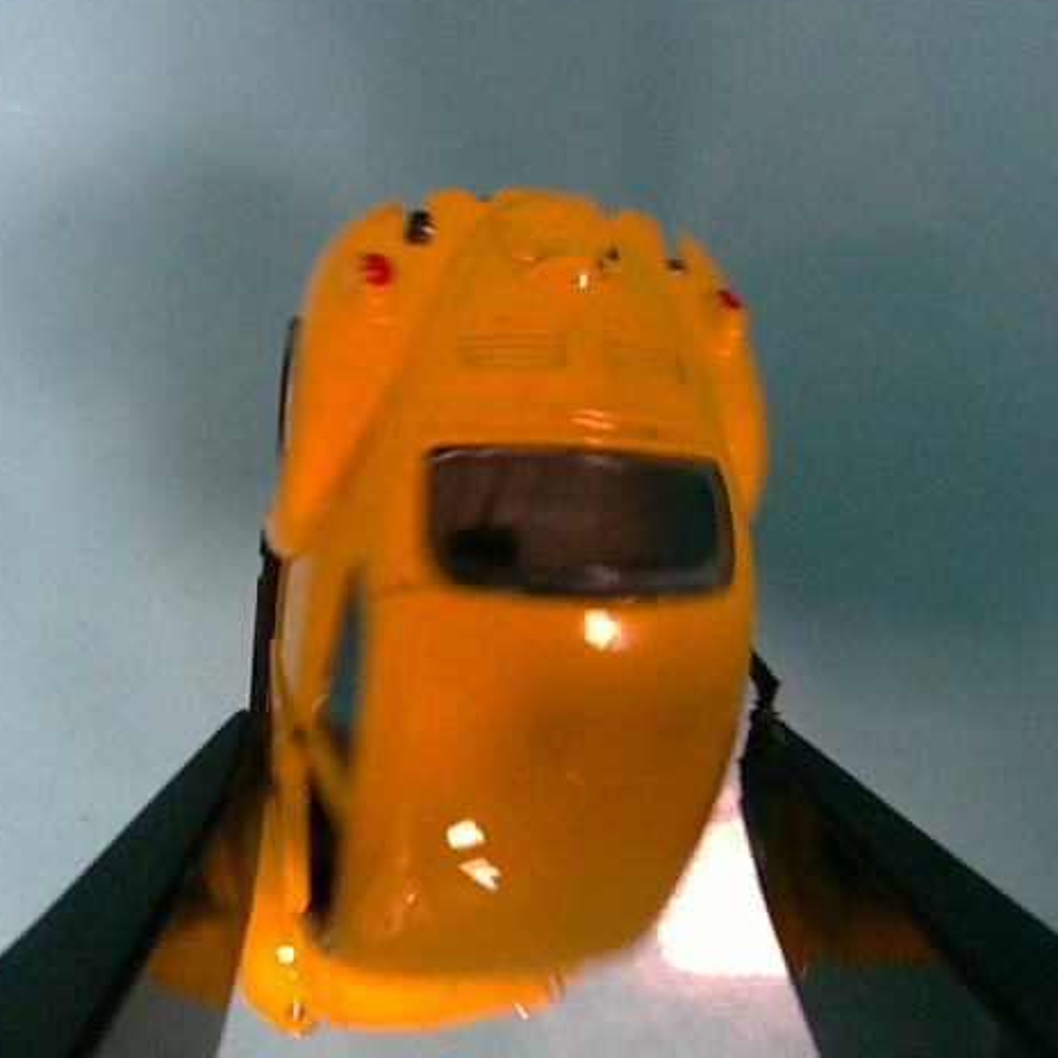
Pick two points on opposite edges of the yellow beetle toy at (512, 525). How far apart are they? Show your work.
True span ≈ 7.6 cm
Edges: (487, 1010), (530, 190)
Apparent span = √((530 − 487)² + (1010 − 190)²) = 821 px
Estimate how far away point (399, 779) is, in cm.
7.2
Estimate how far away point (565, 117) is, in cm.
13.1
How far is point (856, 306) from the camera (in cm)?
12.5
